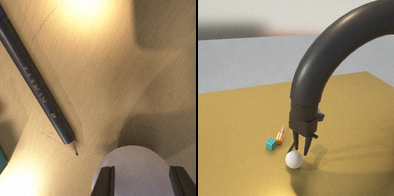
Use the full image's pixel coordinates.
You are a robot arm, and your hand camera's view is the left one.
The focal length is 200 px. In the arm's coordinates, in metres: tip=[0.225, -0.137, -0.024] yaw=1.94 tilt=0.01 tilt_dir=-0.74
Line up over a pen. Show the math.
Pen: at (26, 69)
Where the gripper would land: (137, 128)
Error right in the image ≈ -0.060 m
Error up in the image ≈ 0.042 m
Image right, in the arm's axes = (cos(yaw), sin(yaw)) = (cos(1.94), sin(1.94)) = (-0.361, 0.933)
Image up, in the arm's axes = (-sin(yaw), cos(yaw)) = (-0.933, -0.361)
Move = error right × image right + error up × image up = -0.060 × (-0.361, 0.933) + 0.042 × (-0.933, -0.361) = (-0.018, -0.071) m
Target = tip + move = (0.225, -0.137) + (-0.018, -0.071) = (0.207, -0.208) m
Length of the move = √((-0.018)² + (-0.071)²) = 0.073 m
Lined up already (within 0.02 m)? 0.073 ≥ 0.02, so no
